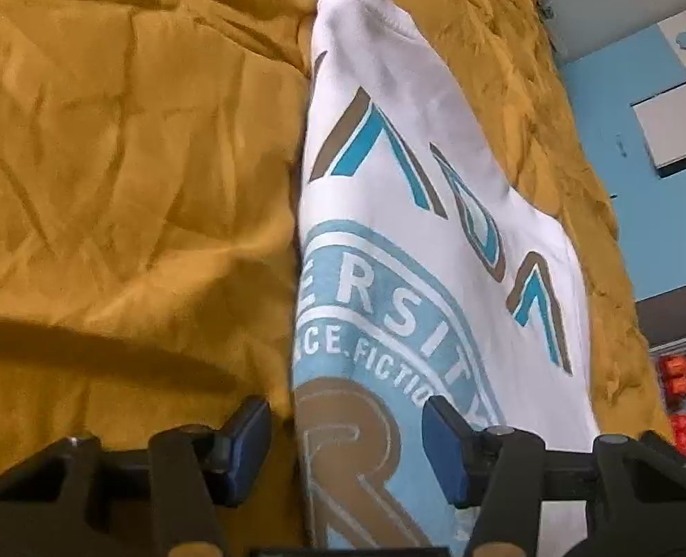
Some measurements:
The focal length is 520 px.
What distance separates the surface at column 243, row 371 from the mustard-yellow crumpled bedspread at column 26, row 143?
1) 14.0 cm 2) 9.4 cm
2
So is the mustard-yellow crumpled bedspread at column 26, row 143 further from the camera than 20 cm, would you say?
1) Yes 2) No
2
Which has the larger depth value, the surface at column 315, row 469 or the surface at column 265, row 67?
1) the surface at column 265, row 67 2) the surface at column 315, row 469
1
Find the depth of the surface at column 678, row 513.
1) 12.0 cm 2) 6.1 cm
2
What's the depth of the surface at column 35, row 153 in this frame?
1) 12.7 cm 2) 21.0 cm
1
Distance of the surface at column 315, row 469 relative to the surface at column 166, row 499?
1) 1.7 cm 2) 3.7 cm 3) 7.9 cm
3
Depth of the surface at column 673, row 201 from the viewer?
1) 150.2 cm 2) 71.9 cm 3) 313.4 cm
1
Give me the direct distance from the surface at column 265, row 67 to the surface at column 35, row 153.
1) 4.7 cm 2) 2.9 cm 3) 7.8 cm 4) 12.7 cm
4
